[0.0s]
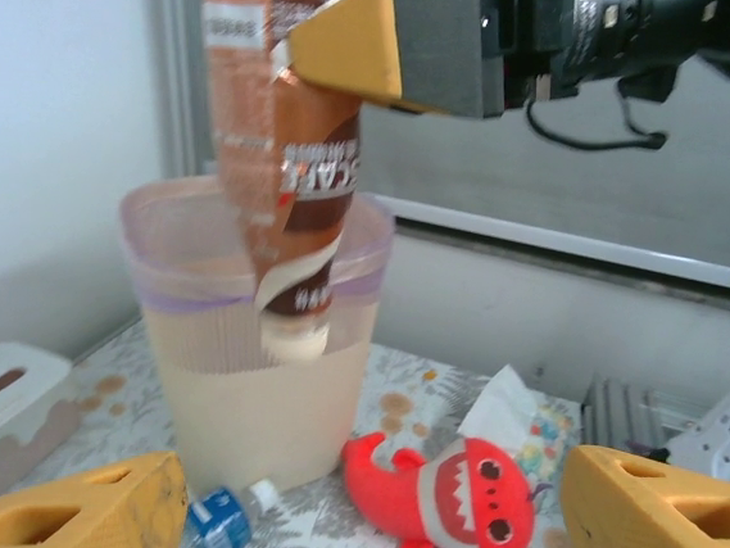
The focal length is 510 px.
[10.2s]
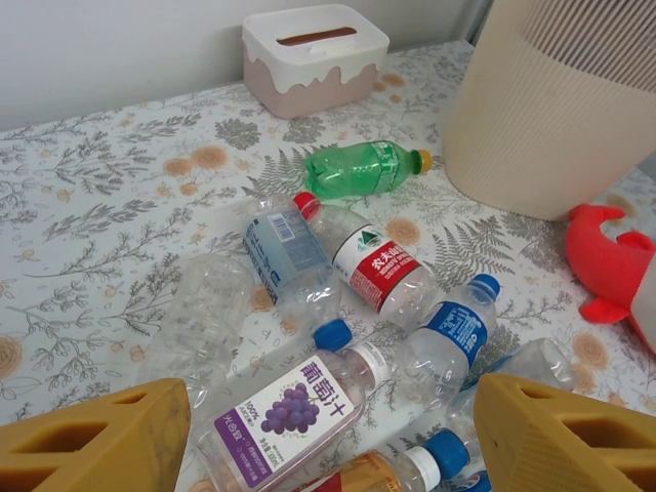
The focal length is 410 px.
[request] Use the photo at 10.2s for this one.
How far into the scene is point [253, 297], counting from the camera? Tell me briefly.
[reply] Looks like 39.4 centimeters.
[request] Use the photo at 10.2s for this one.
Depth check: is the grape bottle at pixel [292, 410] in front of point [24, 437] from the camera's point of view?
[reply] No.
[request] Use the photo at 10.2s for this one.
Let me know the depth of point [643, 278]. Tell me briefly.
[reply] The camera is 42.2 centimeters from point [643, 278].
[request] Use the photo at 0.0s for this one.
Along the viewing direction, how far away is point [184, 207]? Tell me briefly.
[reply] Close to 58.2 centimeters.
